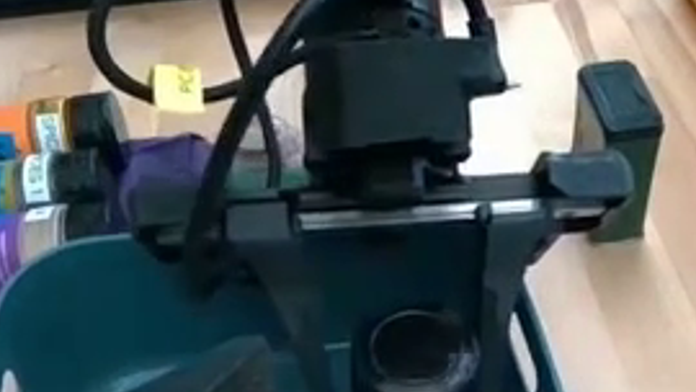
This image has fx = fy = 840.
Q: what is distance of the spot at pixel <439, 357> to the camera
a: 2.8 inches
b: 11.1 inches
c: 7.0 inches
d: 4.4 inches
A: b
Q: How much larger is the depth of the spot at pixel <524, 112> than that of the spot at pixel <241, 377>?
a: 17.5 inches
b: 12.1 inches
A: a
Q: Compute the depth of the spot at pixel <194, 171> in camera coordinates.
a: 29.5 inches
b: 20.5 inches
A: b
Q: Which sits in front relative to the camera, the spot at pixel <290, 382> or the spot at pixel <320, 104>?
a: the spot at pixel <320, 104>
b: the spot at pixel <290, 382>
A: a
